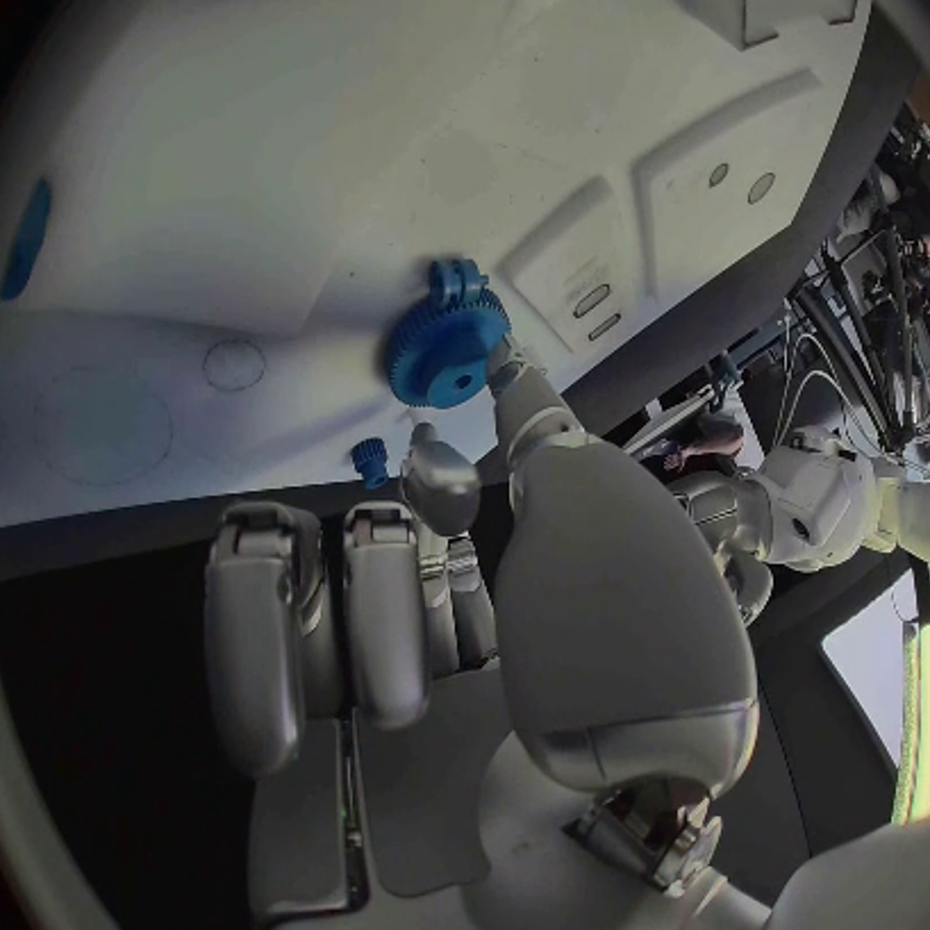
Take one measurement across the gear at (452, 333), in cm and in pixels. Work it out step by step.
Real span ≈ 5.7 cm
Opposite edges: (408, 406), (486, 278)
Apparent span = √((486 - 408)² + (406 - 278)²) = 150 px
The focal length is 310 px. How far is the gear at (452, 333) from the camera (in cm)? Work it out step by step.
Depth = focal length · real span / apparent span = 310 · 5.7 / 150 = 11.8 cm
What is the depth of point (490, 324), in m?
0.115
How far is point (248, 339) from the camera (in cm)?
7.4
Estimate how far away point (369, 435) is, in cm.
17.2
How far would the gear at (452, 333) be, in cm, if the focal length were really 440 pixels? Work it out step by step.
Depth = focal length · real span / apparent span = 440 · 5.7 / 150 = 16.7 cm
